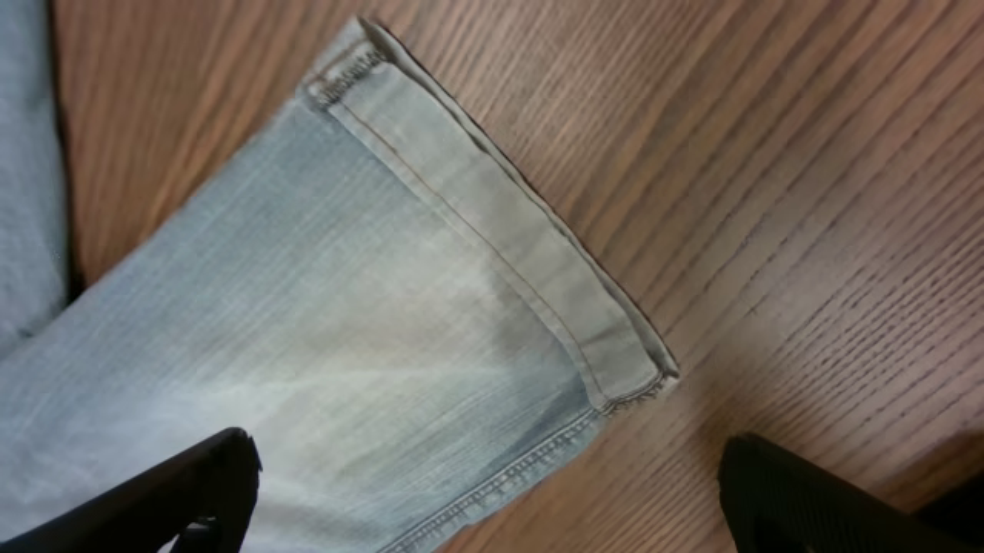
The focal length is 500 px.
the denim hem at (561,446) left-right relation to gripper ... right
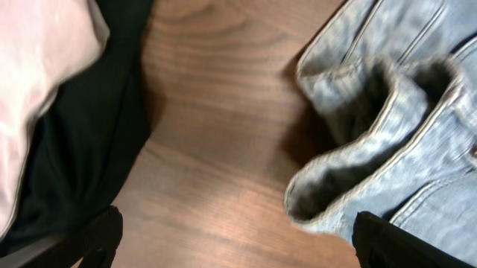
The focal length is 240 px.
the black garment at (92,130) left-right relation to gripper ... left
